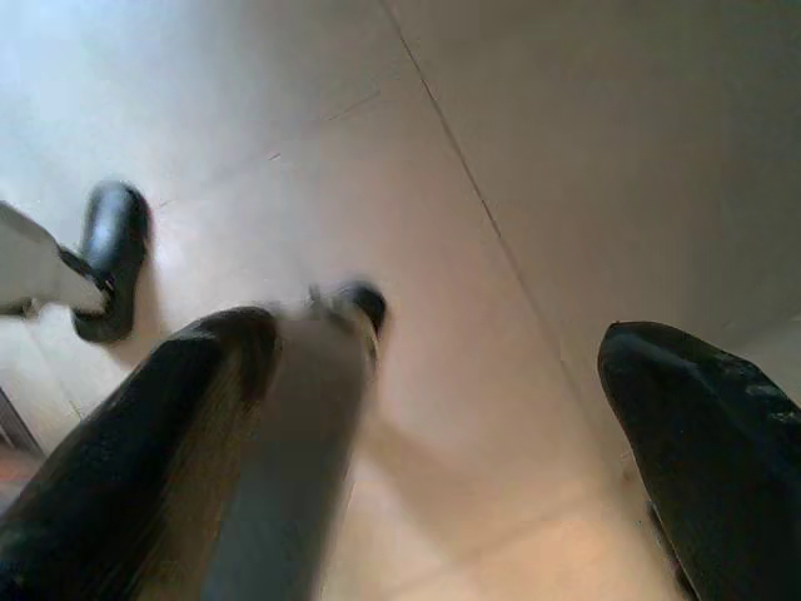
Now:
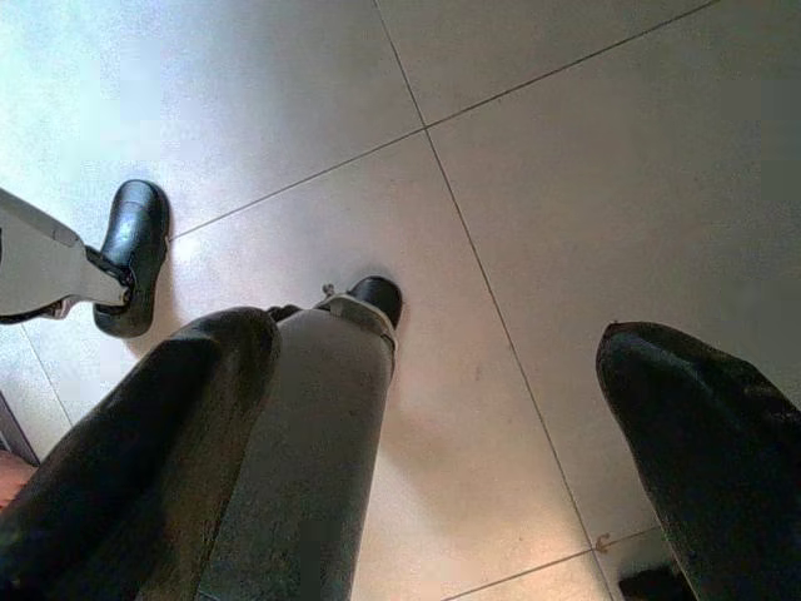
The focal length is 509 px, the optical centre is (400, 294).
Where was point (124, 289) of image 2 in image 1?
[103, 294]
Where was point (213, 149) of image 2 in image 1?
[189, 145]
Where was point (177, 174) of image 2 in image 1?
[153, 173]
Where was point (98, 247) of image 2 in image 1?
[75, 250]
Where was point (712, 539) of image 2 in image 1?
on the gripper
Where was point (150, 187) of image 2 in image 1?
[129, 192]
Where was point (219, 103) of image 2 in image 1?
[193, 98]
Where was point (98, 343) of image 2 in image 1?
[77, 356]
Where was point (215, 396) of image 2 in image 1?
on the gripper
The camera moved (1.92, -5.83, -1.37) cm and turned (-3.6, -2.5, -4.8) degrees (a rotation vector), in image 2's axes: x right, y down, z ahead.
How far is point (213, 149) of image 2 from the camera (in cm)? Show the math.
Same point in image 1: (189, 145)
Lens distortion: small
Corrected for the turn = (189, 145) rotated by (3.6, 2.5, 4.8) degrees = (225, 96)
Disparity in y = 96 - 149 = -53 px
Pixels from centre = 96 - 294 = -198 px
Depth = (focal length · move down - pixels from centre · move ahead) / disparity = (509 · (-5.83) - (-198) · (-1.37)) / (-53) = (-2967.47 - 271.26) / (-53) = -3238.73 / (-53) = 61.1 cm
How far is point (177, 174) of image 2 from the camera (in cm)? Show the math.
Same point in image 1: (153, 173)
Lens distortion: small
Corrected for the turn = (153, 173) rotated by (3.6, 2.5, 4.8) degrees = (188, 122)
Disparity in y = 122 - 174 = -52 px
Pixels from centre = 122 - 294 = -172 px
Depth = (focal length · move down - pixels from centre · move ahead) / disparity = (509 · (-5.83) - (-172) · (-1.37)) / (-52) = (-2967.47 - 235.64) / (-52) = -3203.11 / (-52) = 61.6 cm
